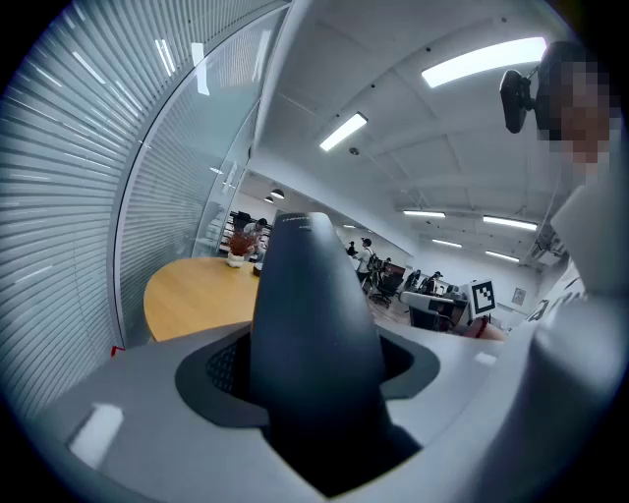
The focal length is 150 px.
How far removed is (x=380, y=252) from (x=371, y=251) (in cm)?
228.7

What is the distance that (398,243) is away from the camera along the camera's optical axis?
5509 mm

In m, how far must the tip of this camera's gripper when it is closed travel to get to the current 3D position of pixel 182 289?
0.598

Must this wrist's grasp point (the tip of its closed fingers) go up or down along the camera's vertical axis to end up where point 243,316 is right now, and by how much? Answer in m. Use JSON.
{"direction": "down", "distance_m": 0.179}

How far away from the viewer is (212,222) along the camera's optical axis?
184.3cm

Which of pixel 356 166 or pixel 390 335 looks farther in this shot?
pixel 356 166

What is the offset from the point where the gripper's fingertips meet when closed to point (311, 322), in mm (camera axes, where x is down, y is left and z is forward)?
(-17, 8, -40)

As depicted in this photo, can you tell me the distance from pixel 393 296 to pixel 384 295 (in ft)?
1.635

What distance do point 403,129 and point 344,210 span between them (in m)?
2.590

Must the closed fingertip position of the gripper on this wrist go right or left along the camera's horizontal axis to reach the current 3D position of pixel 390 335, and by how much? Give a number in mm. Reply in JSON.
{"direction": "right", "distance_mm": 36}

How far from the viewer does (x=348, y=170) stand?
404.0 centimetres

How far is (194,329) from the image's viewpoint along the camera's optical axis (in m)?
0.310

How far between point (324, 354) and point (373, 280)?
14.106 feet

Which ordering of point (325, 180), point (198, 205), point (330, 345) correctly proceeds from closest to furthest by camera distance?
1. point (330, 345)
2. point (198, 205)
3. point (325, 180)

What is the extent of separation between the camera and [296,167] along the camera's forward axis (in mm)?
3443

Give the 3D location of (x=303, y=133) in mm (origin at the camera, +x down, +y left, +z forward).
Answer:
(-2869, 196, 3074)

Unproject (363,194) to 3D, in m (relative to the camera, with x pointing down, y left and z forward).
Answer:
(-1.806, -1.660, 4.442)

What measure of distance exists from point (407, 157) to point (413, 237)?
3716 millimetres

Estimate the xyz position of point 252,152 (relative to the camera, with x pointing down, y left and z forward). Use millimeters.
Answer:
(-1979, 1195, 2576)

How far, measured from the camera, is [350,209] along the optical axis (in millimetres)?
4375

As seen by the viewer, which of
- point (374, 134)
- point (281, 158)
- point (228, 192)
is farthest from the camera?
point (281, 158)

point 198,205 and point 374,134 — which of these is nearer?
point 198,205

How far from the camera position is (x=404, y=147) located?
2616mm

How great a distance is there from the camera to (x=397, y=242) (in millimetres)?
5493

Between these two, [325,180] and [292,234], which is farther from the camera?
[325,180]

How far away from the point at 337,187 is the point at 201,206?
12.012ft

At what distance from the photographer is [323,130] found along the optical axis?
283.8 centimetres
